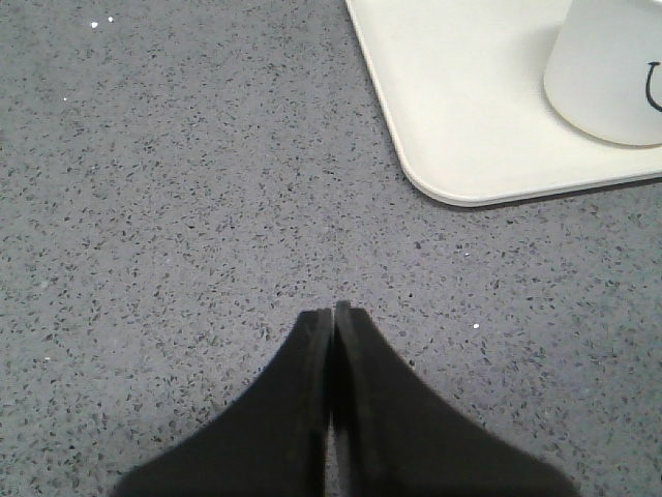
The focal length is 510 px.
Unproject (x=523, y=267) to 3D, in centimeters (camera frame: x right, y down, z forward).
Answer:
(9.3, 2.0, 24.6)

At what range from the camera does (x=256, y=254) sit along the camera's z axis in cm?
25.1

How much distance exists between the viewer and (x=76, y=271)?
0.247 m

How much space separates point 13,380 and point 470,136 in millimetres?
257

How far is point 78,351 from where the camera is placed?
0.224 metres

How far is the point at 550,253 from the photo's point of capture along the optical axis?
251mm

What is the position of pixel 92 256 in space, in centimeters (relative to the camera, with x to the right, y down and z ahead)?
(-11.8, 1.5, 25.2)

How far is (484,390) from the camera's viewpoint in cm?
21.4

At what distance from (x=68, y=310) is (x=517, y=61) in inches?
11.69

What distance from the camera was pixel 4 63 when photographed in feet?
1.099

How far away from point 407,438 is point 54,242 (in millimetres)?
242

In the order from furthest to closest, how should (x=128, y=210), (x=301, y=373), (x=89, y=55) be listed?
(x=89, y=55), (x=128, y=210), (x=301, y=373)

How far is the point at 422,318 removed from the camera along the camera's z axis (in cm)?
23.2

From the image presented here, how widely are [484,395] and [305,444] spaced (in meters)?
0.167

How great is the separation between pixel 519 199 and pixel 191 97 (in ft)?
0.662

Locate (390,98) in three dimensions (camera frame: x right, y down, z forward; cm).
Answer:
(3.6, -7.7, 31.1)

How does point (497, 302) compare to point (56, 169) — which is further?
point (56, 169)

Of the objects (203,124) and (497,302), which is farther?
(203,124)

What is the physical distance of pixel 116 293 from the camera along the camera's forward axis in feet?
0.787

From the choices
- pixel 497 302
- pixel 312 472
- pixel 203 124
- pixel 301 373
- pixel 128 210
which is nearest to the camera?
pixel 312 472

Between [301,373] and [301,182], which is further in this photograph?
[301,182]

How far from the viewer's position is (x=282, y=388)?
82 millimetres

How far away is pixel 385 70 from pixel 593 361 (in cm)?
20.5
